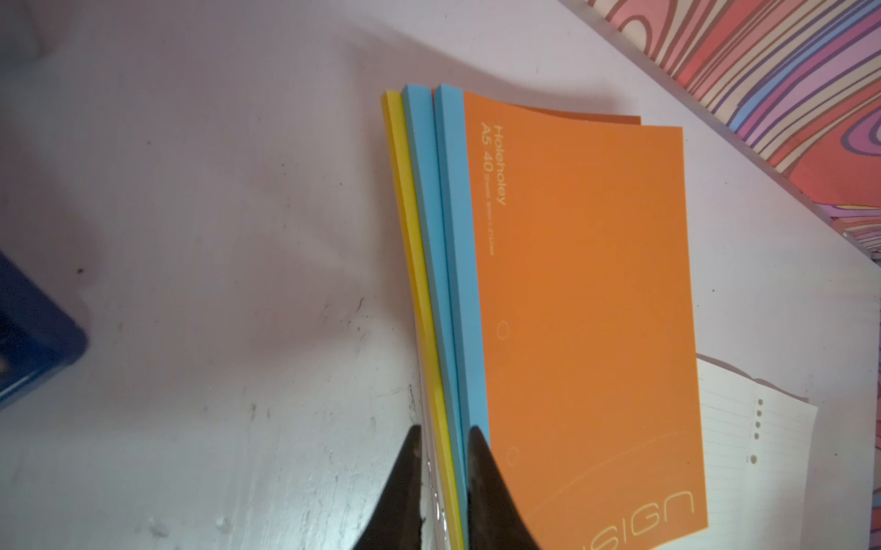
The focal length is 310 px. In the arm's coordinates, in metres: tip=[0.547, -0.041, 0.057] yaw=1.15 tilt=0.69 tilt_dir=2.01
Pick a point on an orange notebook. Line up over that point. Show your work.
Orange notebook: at (576, 302)
Spot straight below the gripper: (398, 402)
Offset right in the image ≈ 0.074 m
Offset up in the image ≈ 0.038 m
Image right, in the arm's axes = (cos(yaw), sin(yaw)) = (cos(1.15), sin(1.15)) = (0.408, 0.913)
Image up, in the arm's axes = (-sin(yaw), cos(yaw)) = (-0.913, 0.408)
Move = offset right × image right + offset up × image up = 0.074 × (0.408, 0.913) + 0.038 × (-0.913, 0.408) = (-0.005, 0.083) m
Goal = tip + move = (0.547, -0.041) + (-0.005, 0.083) = (0.542, 0.042) m
Length of the move = √((-0.005)² + 0.083²) = 0.083 m
Already lined up (within 0.02 m)? 0.083 ≥ 0.02, so no
